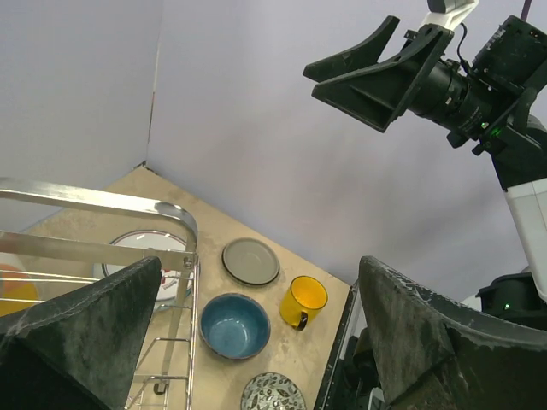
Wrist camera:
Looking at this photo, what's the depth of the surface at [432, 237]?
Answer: It's 0.788 meters away.
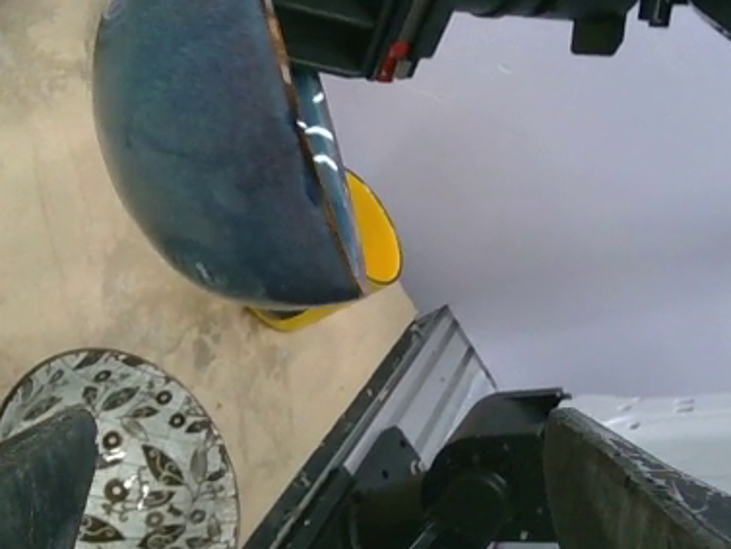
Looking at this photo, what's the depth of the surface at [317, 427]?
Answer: It's 0.500 meters away.
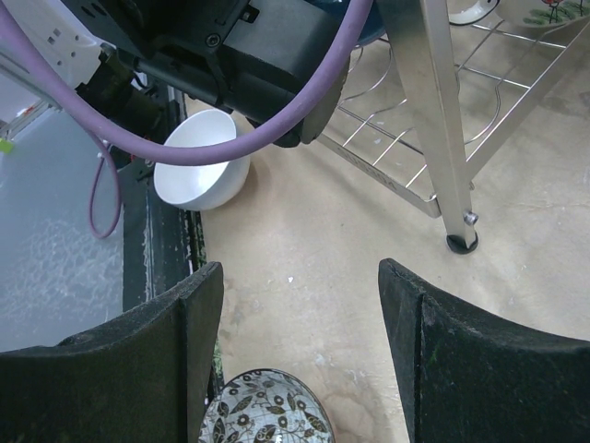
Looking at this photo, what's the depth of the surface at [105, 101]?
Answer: It's 0.461 meters away.
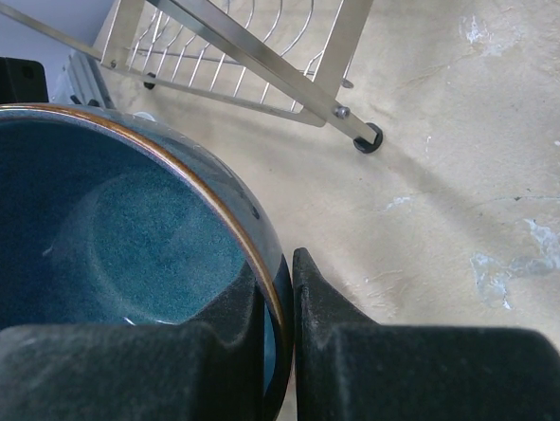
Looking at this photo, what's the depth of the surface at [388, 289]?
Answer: It's 0.271 meters away.
